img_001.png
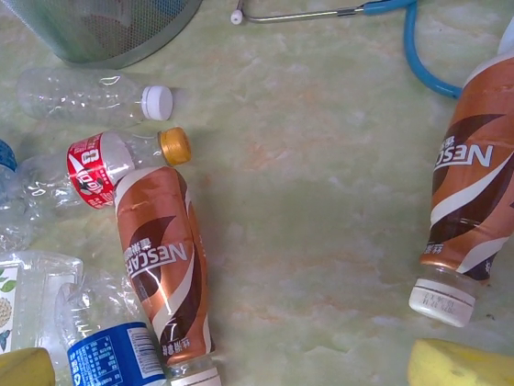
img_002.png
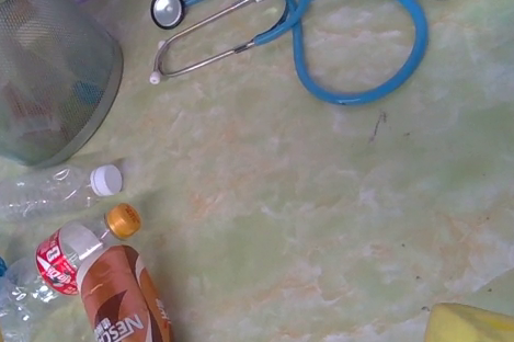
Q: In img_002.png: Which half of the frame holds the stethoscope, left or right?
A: Left.
